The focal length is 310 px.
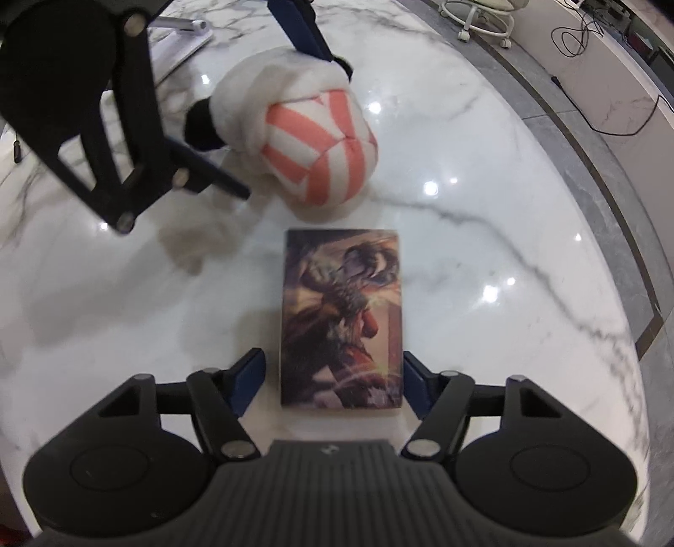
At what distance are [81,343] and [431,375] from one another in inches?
8.42

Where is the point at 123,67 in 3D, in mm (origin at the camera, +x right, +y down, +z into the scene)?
(-66, -68, 65)

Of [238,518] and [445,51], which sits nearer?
[238,518]

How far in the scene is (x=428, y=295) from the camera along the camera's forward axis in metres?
0.174

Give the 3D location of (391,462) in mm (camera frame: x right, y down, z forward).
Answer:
(11, 33, 51)

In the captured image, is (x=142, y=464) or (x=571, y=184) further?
(x=571, y=184)

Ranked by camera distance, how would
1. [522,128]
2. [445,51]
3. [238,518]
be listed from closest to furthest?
[238,518] < [522,128] < [445,51]

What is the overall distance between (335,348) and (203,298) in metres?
0.090

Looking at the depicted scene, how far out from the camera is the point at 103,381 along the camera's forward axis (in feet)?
0.517

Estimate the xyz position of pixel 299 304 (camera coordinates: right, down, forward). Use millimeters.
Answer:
(-14, 9, 133)

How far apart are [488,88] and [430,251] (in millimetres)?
183

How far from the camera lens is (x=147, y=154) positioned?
0.089m

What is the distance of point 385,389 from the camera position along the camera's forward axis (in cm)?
12.3

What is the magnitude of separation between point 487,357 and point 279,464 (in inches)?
6.04

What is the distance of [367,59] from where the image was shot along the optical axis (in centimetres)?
22.3

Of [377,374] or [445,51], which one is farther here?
[445,51]

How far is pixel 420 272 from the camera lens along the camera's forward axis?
177mm

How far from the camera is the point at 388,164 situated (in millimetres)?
195

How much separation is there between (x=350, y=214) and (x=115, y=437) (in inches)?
6.50

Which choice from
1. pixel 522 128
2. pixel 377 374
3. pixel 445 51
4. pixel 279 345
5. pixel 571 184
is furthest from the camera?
pixel 571 184

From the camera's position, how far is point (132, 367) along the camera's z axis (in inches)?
6.33

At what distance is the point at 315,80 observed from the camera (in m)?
0.127

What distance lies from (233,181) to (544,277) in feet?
0.650
